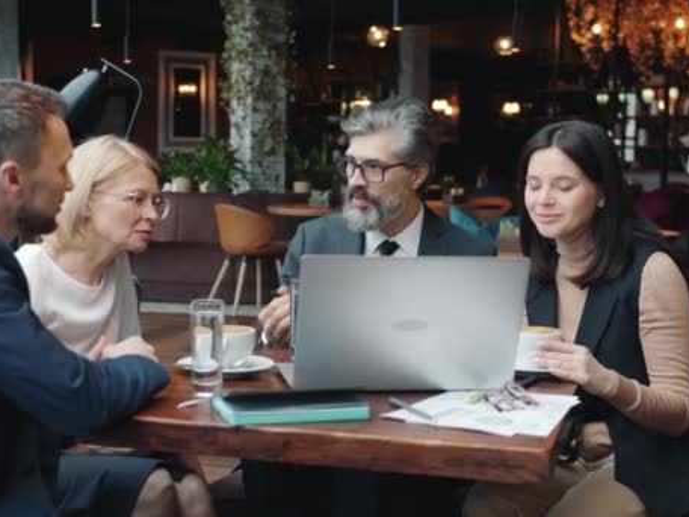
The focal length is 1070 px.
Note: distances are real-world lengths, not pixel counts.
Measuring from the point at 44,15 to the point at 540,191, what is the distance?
49.2 ft

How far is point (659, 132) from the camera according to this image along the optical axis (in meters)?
16.2

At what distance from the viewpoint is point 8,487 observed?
174 centimetres

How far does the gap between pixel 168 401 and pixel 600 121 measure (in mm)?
15640

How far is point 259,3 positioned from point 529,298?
24.9 feet

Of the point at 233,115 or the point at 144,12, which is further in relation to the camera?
the point at 144,12

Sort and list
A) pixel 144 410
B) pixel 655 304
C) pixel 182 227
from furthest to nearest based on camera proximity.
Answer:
pixel 182 227 > pixel 655 304 > pixel 144 410

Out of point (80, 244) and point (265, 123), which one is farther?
point (265, 123)

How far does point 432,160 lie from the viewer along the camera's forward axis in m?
2.89

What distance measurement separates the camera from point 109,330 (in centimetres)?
249

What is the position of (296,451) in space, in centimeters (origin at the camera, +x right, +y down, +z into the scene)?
(-8, 30, 169)

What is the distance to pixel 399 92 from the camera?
16.0m

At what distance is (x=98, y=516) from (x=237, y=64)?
7895 mm

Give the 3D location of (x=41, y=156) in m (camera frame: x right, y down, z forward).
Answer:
(-0.50, -0.17, 1.76)

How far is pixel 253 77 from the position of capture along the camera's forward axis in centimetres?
963

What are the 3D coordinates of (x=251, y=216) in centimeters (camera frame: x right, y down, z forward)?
(-73, -32, 836)

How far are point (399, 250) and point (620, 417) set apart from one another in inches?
34.8

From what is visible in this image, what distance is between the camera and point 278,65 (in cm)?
976

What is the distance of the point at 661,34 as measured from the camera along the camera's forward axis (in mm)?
13309

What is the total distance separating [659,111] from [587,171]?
574 inches

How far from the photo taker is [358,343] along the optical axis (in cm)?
186

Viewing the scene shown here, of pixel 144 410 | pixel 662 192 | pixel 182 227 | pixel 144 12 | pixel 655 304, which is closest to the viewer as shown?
pixel 144 410

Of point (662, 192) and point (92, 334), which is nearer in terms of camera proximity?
point (92, 334)
